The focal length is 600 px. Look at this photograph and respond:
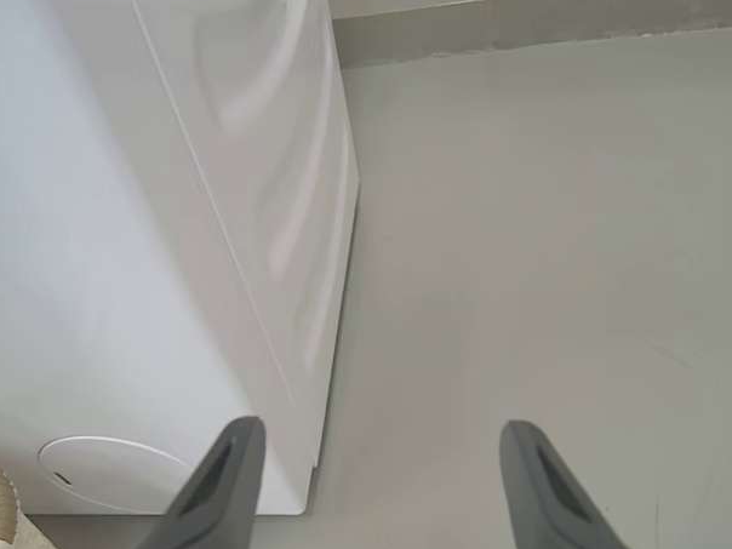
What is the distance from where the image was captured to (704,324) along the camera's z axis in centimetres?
44.4

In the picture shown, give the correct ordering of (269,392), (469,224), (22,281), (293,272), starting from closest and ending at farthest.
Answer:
(22,281) → (269,392) → (293,272) → (469,224)

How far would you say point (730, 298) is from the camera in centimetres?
45.8

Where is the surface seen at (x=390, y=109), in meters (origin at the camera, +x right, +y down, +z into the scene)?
(0.033, -0.207, 0.778)

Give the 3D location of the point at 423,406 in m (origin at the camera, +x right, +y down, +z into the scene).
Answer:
(0.043, 0.098, 0.432)

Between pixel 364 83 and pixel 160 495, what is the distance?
64.6 centimetres

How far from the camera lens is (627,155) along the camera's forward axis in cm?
62.2

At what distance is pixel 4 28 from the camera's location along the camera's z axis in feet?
0.570

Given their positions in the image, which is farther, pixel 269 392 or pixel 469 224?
pixel 469 224

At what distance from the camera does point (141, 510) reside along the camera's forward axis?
37.8 cm

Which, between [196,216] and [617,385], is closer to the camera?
[196,216]

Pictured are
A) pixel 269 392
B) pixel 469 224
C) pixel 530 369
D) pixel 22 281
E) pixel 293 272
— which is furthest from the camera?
pixel 469 224

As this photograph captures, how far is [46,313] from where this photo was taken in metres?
0.254

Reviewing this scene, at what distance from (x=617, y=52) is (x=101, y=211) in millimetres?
758

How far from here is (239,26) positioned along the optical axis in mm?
313

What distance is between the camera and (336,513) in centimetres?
38.0

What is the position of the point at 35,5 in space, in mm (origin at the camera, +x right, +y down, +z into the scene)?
(-91, -74, 170)

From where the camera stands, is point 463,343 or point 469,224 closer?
point 463,343

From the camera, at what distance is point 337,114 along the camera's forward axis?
0.545 meters

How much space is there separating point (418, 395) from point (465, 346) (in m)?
0.060

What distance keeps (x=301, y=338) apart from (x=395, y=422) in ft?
0.330

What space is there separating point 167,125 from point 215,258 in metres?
0.060

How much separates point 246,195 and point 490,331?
0.250 meters
